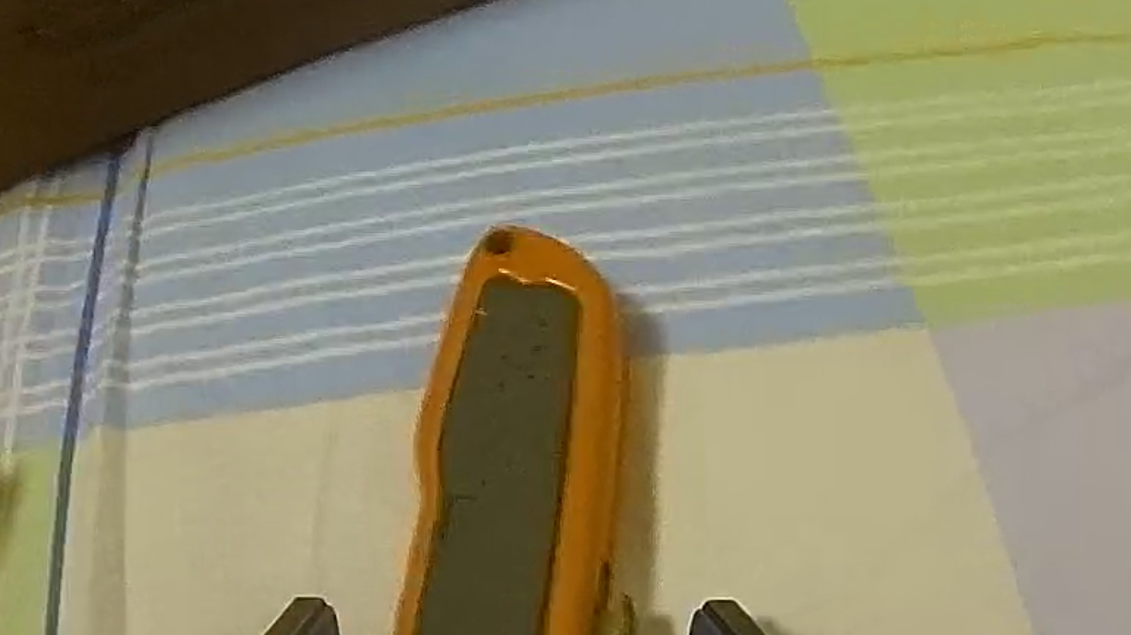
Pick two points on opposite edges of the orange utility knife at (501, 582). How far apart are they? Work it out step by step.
True span: about 2.8 cm
Endpoints: (407, 570), (610, 598)
Span in the image = sqrt((610 - 407)^2 + (598 - 570)^2) = 205 px
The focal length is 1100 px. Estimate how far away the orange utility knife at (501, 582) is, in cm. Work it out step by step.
Distance = focal length * true span / span in the image = 1100 * 2.8 / 205 = 15.0 cm
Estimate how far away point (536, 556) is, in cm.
14.6
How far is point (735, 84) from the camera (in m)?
0.24
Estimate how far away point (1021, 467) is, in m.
0.18
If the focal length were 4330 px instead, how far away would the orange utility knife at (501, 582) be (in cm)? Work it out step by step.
Distance = focal length * true span / span in the image = 4330 * 2.8 / 205 = 59.1 cm
